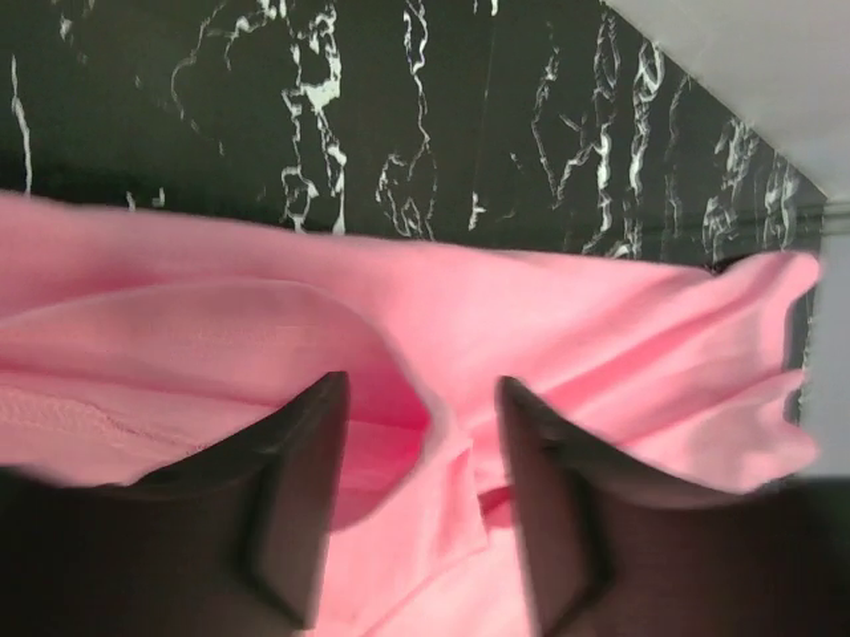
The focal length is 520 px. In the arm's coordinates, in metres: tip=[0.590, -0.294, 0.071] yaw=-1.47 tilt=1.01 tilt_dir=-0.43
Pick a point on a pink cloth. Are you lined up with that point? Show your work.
Pink cloth: at (157, 332)
Going straight down, the gripper lands at: (351, 374)
Gap right in the image ≈ -0.061 m
Gap up in the image ≈ 0.016 m
Image right, in the arm's axes = (cos(yaw), sin(yaw)) = (cos(-1.47), sin(-1.47)) = (0.101, -0.995)
Image up, in the arm's axes = (-sin(yaw), cos(yaw)) = (0.995, 0.101)
Move = gap right × image right + gap up × image up = -0.061 × (0.101, -0.995) + 0.016 × (0.995, 0.101) = (0.010, 0.062) m
Goal = tip + move = (0.590, -0.294) + (0.010, 0.062) = (0.600, -0.232) m
Distance to move = √(0.010² + 0.062²) = 0.063 m
Lined up (within 0.02 m)? 0.063 ≥ 0.02, so no
